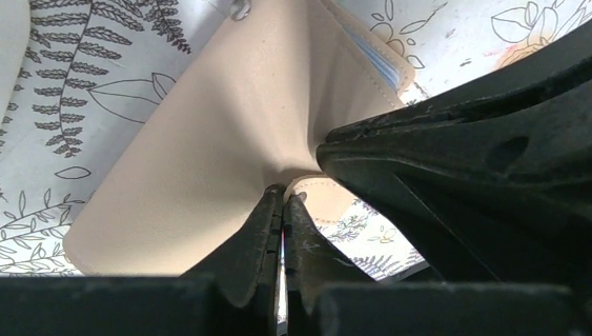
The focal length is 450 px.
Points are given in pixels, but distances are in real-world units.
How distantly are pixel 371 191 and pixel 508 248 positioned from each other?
0.136 ft

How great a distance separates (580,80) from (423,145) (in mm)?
33

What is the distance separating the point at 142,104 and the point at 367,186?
6.9cm

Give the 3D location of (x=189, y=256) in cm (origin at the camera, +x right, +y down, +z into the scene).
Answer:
(-3.6, 3.0, 15.4)

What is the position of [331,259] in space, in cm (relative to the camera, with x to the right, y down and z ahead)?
(0.7, 1.8, 9.0)

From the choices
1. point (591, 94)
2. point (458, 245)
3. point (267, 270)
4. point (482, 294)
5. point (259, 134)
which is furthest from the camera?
point (259, 134)

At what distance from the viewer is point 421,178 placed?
0.109m

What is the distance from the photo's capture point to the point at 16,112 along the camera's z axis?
114 millimetres

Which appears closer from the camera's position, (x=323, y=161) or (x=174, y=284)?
(x=174, y=284)

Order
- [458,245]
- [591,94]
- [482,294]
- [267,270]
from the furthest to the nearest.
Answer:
1. [458,245]
2. [267,270]
3. [591,94]
4. [482,294]

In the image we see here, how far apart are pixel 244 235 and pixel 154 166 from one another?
4.6 cm

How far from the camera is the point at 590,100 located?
65mm

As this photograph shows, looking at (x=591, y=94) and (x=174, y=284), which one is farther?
(x=591, y=94)

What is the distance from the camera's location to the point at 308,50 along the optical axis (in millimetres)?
127

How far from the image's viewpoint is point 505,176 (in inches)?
2.91

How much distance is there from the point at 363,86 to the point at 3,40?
96mm

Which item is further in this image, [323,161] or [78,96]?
[323,161]

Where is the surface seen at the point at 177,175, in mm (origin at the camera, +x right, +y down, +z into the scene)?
(-36, 2, 137)

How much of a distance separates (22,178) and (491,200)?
4.82 inches

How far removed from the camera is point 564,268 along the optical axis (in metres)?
0.093

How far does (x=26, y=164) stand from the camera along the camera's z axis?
12.4 cm

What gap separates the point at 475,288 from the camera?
1.36 inches

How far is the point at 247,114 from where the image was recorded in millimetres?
131
